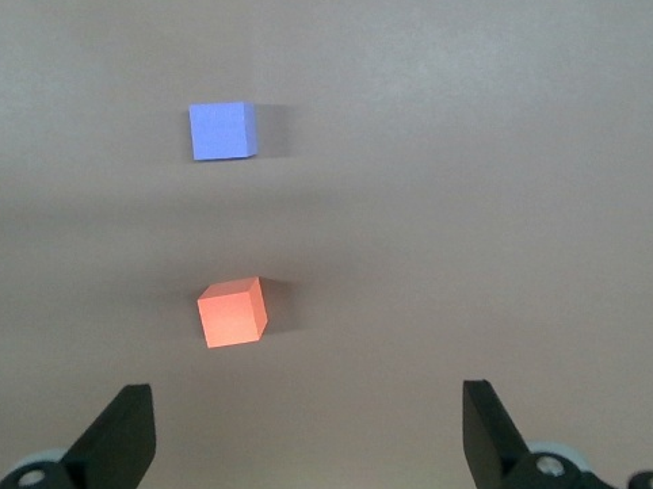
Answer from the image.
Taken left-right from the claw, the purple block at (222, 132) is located 116 millimetres left.
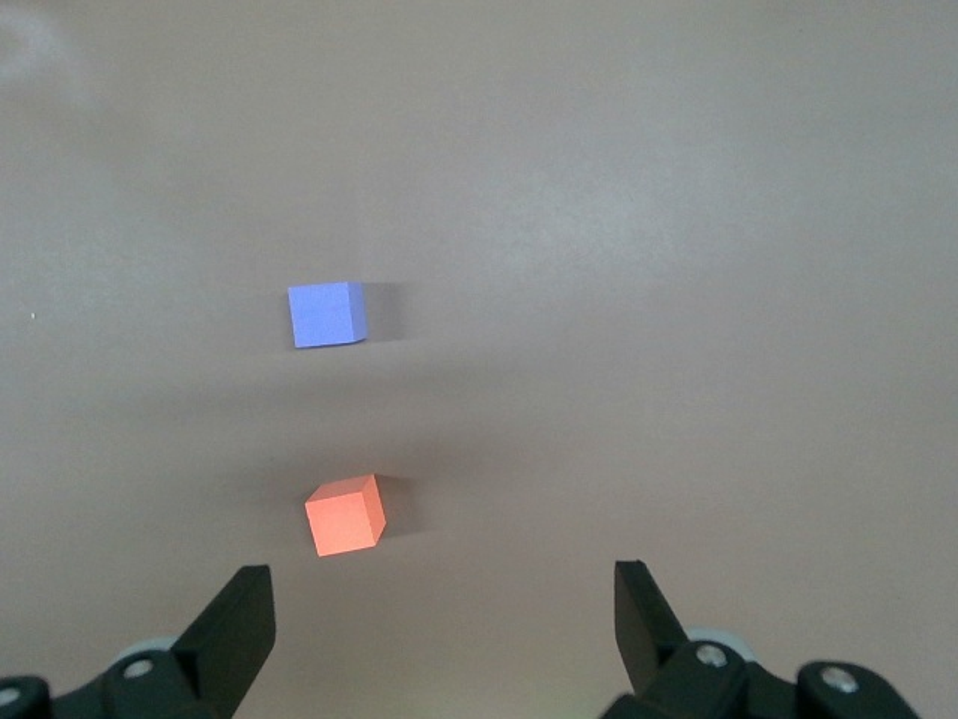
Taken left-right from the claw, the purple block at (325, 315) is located 140 millimetres left.
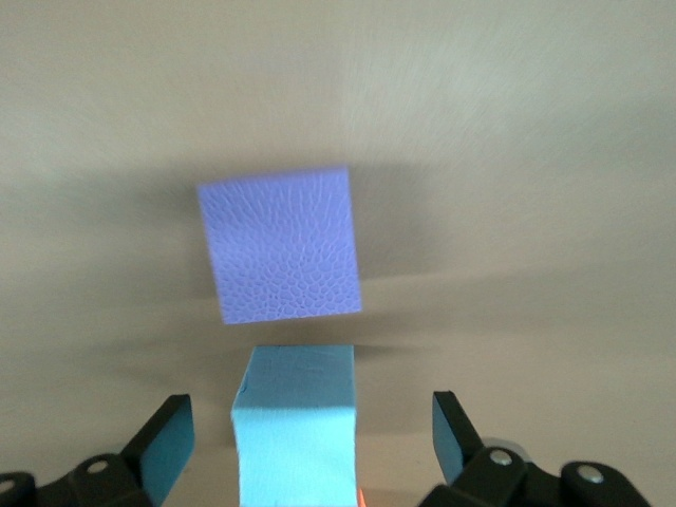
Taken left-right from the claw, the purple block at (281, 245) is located 13 millimetres left.
